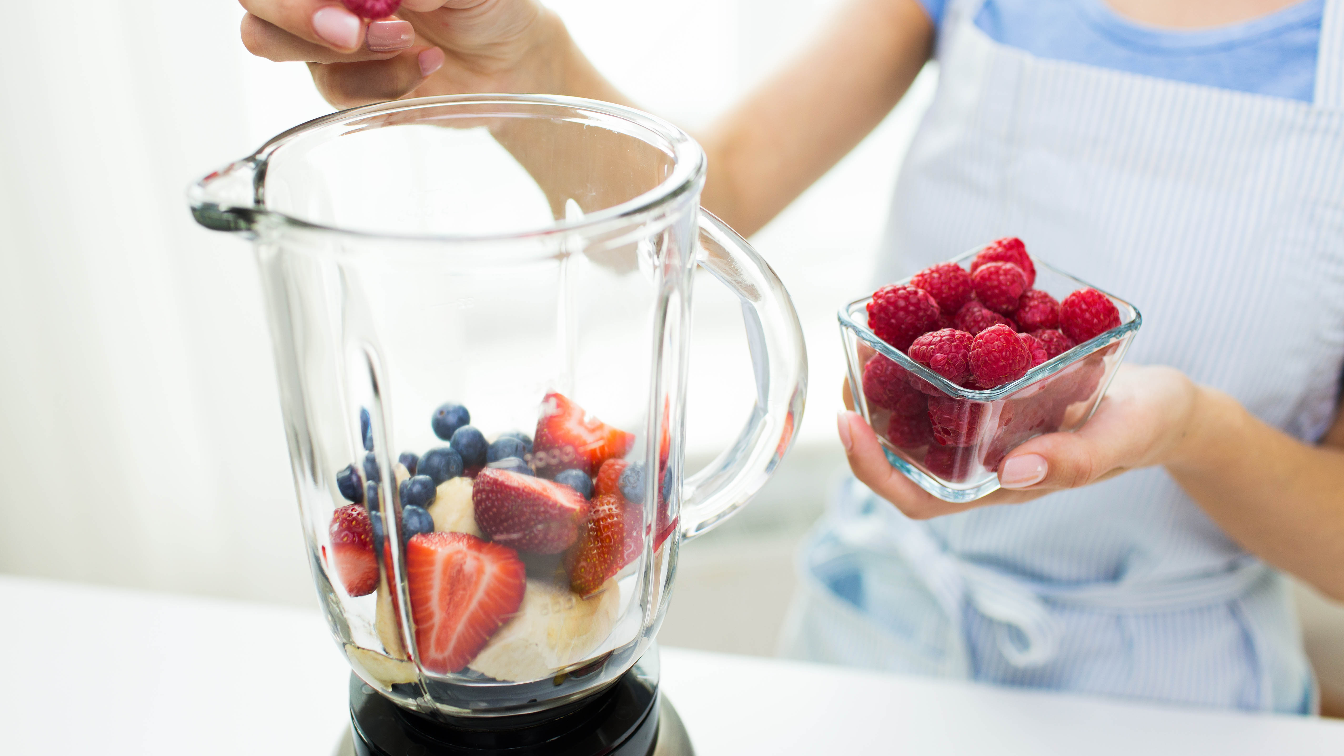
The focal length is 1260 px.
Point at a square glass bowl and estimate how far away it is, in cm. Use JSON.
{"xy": [989, 408], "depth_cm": 44.9}
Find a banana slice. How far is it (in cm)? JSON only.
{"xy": [548, 631], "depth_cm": 37.8}
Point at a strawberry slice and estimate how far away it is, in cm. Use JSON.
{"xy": [460, 595], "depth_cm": 37.0}
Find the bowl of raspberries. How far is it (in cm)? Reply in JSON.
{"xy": [979, 361], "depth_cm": 44.1}
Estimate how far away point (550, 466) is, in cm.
38.2
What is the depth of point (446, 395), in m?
0.391
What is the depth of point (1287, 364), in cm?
66.1
